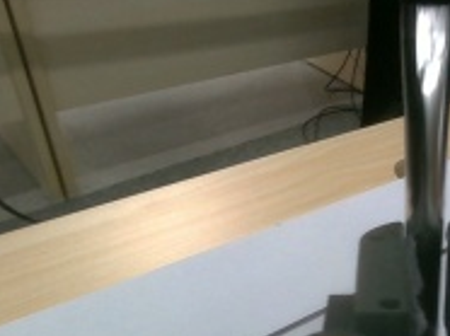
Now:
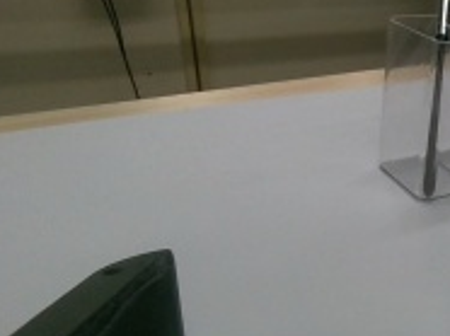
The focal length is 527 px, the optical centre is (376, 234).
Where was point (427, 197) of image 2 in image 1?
out of view
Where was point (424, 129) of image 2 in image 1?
out of view
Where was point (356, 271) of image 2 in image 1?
out of view
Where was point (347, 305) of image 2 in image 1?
out of view
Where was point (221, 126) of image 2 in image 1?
out of view
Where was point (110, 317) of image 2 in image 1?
on the gripper
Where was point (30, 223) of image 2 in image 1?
out of view
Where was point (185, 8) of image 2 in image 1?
out of view
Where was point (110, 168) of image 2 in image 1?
out of view
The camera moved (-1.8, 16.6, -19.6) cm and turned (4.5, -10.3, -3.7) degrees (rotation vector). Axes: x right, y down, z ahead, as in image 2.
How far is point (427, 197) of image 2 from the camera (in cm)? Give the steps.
Match in image 1: out of view, so can't triangulate
Depth ~ 33.4 cm
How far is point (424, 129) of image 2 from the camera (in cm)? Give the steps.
Match in image 1: out of view, so can't triangulate
Depth ~ 30.9 cm
